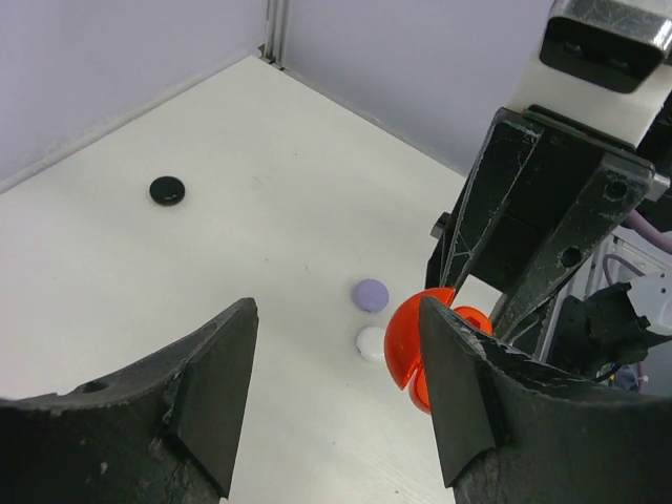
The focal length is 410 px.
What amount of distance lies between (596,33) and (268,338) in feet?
1.50

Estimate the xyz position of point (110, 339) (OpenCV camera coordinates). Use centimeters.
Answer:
(-27.0, 10.3, 47.4)

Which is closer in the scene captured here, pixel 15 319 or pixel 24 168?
pixel 15 319

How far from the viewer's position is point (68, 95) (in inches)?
22.07

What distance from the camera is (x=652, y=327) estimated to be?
0.46 metres

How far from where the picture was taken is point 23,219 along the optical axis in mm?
531

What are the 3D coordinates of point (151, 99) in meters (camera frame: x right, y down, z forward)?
(-0.327, -0.260, 0.696)

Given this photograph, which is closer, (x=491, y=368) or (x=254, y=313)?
(x=491, y=368)

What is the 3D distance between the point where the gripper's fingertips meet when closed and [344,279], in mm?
445

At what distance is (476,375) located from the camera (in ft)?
0.28

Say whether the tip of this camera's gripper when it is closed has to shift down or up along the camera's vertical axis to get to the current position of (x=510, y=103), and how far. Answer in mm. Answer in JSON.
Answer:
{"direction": "up", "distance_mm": 89}

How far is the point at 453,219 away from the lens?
225mm

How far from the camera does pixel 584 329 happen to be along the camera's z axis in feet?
1.83

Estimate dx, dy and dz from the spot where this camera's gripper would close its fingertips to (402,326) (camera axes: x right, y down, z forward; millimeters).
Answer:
(27, 11, 18)

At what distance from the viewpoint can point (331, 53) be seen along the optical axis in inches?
33.10

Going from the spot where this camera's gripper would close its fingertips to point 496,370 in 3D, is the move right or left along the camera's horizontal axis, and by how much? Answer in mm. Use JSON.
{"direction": "right", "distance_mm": 33}

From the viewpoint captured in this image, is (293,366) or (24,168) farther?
(24,168)

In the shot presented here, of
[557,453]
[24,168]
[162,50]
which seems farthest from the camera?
[162,50]

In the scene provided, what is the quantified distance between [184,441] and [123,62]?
26.98 inches

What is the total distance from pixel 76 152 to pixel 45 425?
2.280 feet

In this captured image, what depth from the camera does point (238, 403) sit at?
0.12 meters

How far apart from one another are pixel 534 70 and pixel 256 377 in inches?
16.88

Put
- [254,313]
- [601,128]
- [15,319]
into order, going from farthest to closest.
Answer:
[15,319], [601,128], [254,313]

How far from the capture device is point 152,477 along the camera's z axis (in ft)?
0.22

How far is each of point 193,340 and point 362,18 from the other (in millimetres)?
806

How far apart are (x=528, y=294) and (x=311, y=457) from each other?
360 mm

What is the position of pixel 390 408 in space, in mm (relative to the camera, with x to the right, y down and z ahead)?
(59, 194, 503)
